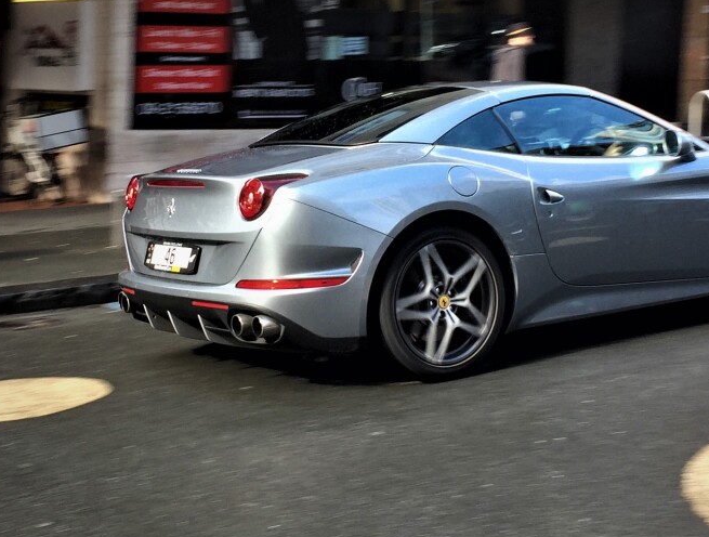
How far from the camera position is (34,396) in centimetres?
658

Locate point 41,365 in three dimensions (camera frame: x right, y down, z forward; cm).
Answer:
(-167, 52, 741)

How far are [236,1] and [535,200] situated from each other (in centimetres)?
913

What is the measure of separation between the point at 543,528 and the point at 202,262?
261 cm

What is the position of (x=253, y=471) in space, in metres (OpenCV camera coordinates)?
(-0.37, 0.76, 5.12)

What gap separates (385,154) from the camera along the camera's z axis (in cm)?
650

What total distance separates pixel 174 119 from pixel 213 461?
10.1 m

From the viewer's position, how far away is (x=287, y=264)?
6.09 m

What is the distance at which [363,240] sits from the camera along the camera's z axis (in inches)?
242

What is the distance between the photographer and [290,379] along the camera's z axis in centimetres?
663

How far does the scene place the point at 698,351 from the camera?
676 cm

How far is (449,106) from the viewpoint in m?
6.91

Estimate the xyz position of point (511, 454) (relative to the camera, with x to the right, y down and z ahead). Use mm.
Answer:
(600, 710, 5151)

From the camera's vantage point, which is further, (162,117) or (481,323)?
(162,117)

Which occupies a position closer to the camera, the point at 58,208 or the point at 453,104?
the point at 453,104

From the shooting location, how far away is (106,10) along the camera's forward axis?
14778 millimetres

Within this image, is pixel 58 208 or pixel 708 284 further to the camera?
pixel 58 208

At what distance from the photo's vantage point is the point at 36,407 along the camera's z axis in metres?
6.34

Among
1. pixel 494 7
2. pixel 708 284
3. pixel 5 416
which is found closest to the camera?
pixel 5 416

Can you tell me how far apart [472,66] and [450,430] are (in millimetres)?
12284

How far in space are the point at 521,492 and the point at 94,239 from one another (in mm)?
7916

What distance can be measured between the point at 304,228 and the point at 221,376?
3.58 ft

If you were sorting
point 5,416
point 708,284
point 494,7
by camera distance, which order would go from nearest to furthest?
point 5,416, point 708,284, point 494,7
